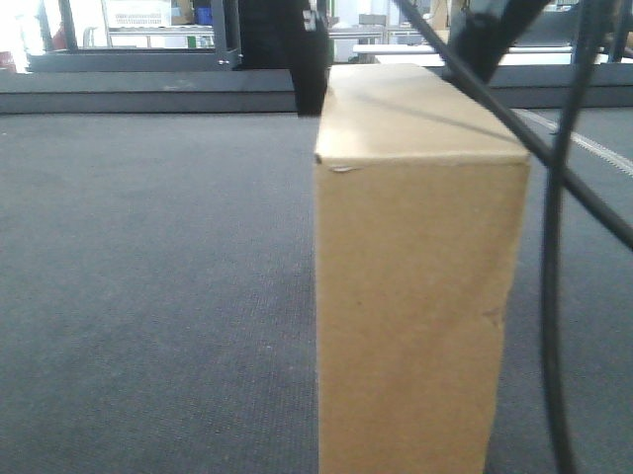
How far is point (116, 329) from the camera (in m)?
0.324
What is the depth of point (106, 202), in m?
0.554
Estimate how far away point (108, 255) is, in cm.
42.8
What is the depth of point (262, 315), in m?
0.333
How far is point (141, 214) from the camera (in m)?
0.515
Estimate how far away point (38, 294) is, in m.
0.369
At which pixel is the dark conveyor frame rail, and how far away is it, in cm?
(235, 90), 94.9 cm
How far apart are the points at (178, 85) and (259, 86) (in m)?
0.162
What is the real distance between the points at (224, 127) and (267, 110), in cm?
9.9
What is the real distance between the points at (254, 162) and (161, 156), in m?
0.145
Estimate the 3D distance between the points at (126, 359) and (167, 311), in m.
0.056
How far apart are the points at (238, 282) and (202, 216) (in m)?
0.153
